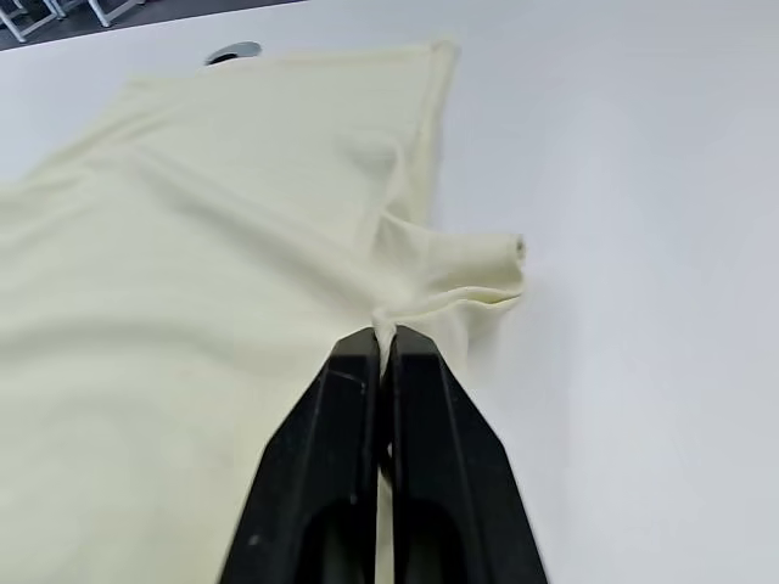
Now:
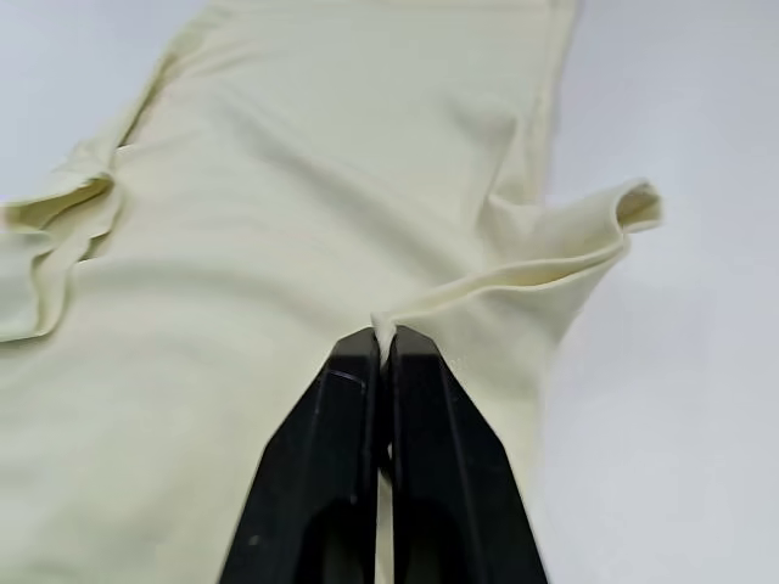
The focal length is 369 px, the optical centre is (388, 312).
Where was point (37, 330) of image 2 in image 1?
out of view
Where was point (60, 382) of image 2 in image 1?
out of view
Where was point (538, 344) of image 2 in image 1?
hidden
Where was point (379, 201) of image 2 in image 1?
[282, 236]
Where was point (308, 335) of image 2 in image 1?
[220, 369]
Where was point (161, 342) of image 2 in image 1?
[75, 399]
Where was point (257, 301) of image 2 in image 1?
[169, 345]
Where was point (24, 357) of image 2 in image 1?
out of view
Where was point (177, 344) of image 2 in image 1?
[90, 399]
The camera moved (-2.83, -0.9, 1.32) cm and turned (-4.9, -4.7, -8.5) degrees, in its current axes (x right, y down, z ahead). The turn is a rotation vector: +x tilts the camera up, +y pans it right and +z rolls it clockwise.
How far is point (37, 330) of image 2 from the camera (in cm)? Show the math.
Same point in image 1: out of view, so can't triangulate
Estimated depth ≈ 17.7 cm
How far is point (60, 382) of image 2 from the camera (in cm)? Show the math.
Same point in image 1: out of view, so can't triangulate
Estimated depth ≈ 16.0 cm
